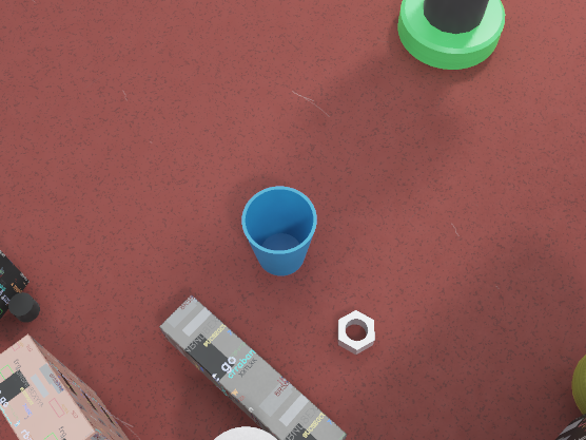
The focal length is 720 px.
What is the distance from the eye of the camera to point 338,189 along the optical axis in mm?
734

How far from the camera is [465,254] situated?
701mm

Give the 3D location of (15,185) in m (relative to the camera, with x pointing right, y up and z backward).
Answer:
(-0.287, 0.036, -0.739)

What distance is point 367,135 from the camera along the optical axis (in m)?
0.761

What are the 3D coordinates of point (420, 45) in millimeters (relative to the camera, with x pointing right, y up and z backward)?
(138, 189, -779)

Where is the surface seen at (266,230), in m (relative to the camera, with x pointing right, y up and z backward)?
(-0.026, -0.010, -0.694)

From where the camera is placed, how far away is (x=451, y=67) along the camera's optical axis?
31.05 inches

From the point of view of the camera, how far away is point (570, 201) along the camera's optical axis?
0.726 metres

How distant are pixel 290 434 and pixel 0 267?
294 millimetres

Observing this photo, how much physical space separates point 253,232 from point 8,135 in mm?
303

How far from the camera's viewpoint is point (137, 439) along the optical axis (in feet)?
2.060

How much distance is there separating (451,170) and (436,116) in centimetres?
6.7

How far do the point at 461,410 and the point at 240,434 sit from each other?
0.226m

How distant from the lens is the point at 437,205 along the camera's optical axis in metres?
0.725

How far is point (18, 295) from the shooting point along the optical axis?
66.5cm

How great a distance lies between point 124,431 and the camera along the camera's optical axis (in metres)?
0.631
